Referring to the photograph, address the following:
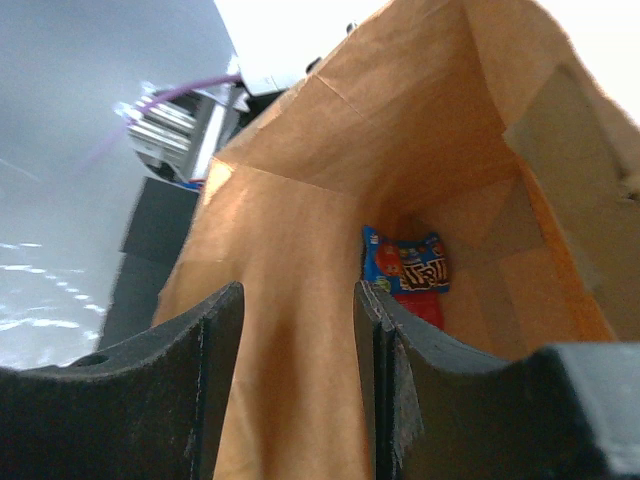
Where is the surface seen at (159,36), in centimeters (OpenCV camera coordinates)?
(-14.2, -18.2, 34.2)

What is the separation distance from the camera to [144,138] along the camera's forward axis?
1.014 ft

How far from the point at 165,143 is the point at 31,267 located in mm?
132

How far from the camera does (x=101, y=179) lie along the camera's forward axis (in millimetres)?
285

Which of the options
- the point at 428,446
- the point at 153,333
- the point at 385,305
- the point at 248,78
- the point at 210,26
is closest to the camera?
the point at 428,446

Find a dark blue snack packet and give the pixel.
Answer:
(405, 263)

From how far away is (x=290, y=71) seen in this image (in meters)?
0.223

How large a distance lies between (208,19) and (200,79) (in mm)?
72

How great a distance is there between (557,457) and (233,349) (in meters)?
0.110

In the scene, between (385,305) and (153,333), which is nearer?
(153,333)

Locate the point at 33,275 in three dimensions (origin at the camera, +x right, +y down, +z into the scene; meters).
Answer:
(-0.183, 0.020, 0.248)

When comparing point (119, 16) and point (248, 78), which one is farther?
point (119, 16)

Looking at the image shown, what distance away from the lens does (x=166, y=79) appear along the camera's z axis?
13.12 inches

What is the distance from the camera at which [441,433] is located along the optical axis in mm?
61

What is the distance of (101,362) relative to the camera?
7.1 centimetres

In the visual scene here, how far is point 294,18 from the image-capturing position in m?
0.208

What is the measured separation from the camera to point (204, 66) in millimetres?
356

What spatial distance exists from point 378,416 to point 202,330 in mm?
53
